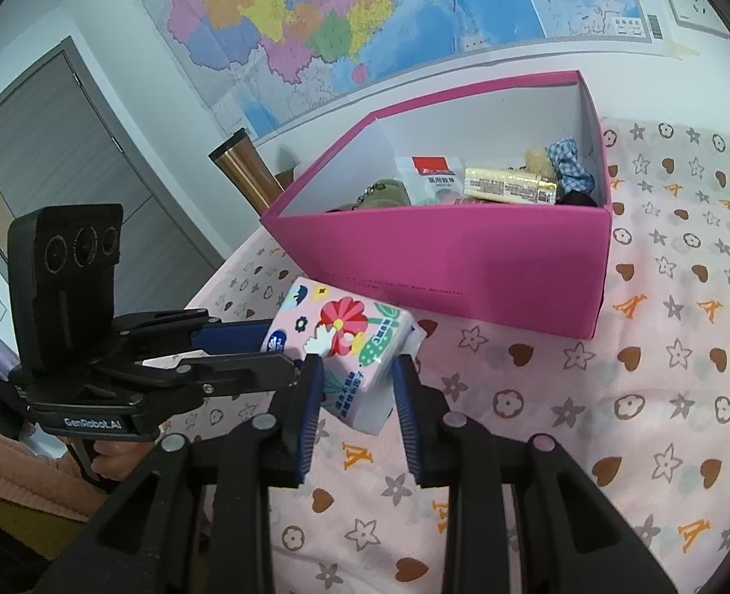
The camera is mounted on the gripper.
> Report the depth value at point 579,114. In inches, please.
8.5 in, roughly.
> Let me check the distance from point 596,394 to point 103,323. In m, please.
Estimated: 0.305 m.
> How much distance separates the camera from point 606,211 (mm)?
Roughly 92 mm.
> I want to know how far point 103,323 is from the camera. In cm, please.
I'd say 14.0 cm.
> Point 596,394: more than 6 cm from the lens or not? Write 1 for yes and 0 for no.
1
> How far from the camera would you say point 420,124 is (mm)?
Looks like 351 mm.
